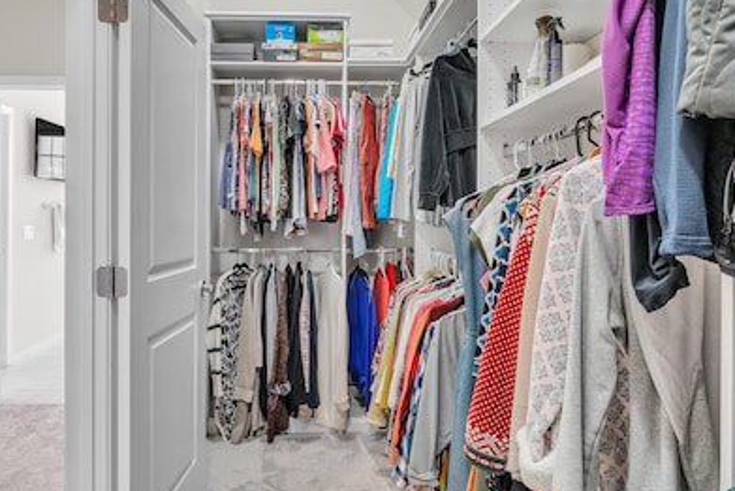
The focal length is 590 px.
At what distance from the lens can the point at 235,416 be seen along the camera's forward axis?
306 centimetres

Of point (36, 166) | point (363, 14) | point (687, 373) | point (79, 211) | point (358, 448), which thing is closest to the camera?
point (687, 373)

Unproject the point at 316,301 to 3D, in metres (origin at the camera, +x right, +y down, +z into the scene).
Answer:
(-0.28, 0.30, 3.12)

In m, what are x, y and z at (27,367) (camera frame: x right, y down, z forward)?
(-2.64, 0.95, 4.40)

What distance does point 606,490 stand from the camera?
1067 mm

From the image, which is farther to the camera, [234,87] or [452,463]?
[234,87]

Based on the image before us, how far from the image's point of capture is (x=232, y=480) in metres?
2.60

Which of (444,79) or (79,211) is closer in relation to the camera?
(79,211)

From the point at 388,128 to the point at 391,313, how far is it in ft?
3.46

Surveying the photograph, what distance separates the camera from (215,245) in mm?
3332

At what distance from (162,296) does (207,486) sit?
1.05 meters

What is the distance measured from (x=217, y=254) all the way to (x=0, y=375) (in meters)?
1.85

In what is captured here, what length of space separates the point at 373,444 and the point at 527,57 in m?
2.06

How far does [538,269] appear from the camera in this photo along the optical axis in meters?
1.19

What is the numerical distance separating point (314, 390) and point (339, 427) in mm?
235

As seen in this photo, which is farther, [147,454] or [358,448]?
[358,448]

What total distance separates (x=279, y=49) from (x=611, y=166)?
2613mm

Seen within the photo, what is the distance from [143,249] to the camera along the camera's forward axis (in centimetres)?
169

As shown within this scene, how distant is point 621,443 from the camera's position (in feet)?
3.51

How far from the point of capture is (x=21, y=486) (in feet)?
8.19

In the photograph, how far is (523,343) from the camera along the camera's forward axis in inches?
45.9

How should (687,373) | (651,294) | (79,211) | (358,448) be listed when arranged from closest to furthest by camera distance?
(651,294) → (687,373) → (79,211) → (358,448)

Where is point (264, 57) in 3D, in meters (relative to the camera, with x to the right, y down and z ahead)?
(-0.57, -1.02, 3.12)
